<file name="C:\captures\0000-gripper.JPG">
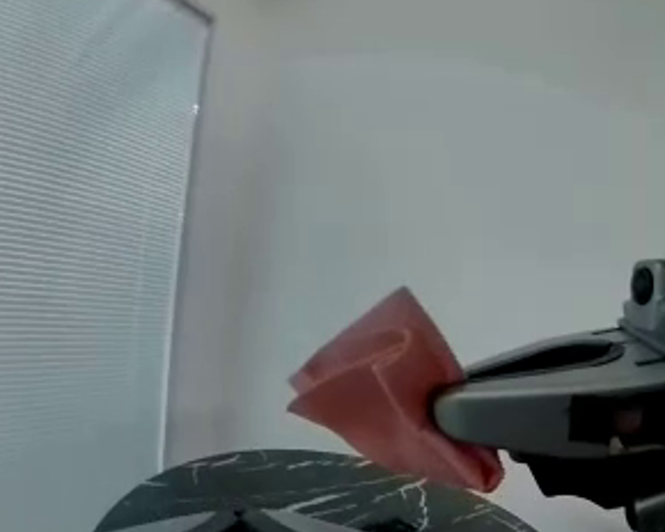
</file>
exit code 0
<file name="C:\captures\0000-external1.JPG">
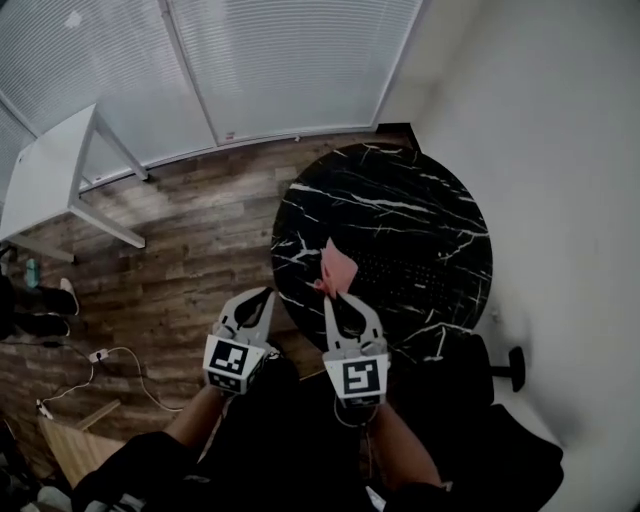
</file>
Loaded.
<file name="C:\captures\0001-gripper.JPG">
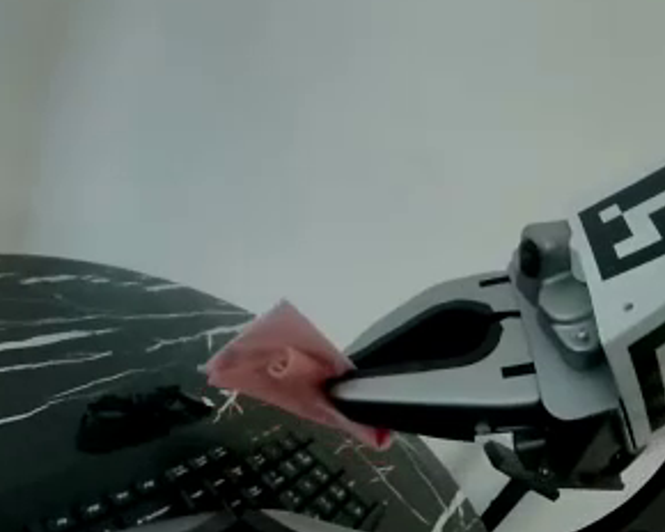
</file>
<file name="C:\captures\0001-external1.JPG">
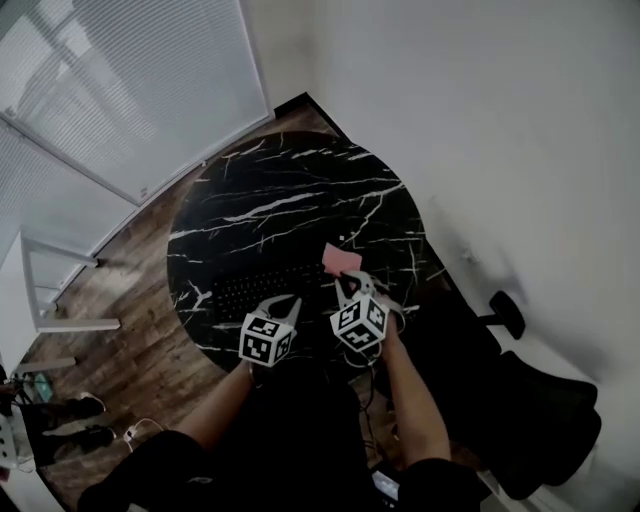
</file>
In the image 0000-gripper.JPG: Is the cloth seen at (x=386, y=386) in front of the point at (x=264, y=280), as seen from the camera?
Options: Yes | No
Yes
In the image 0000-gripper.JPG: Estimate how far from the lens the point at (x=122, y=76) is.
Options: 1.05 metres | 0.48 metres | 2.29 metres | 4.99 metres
1.05 metres
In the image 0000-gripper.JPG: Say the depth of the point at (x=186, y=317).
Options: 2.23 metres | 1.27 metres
1.27 metres
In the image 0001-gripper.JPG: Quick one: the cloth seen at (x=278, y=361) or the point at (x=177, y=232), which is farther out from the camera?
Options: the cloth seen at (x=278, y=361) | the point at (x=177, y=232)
the point at (x=177, y=232)
